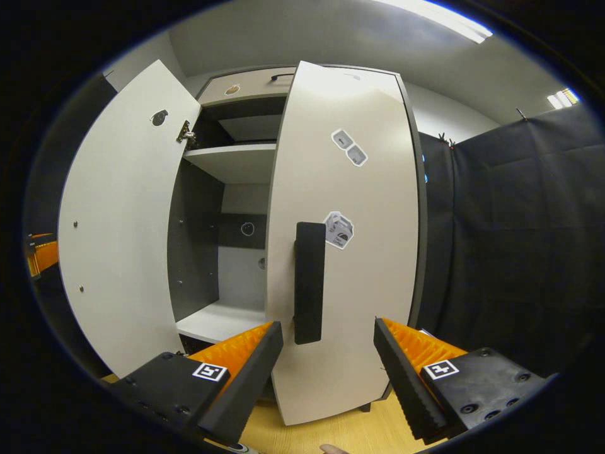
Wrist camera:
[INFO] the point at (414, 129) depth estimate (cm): 31.1
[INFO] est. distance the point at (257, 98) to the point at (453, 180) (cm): 121.4
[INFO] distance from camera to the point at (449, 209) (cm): 95.6
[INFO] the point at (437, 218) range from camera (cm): 94.9
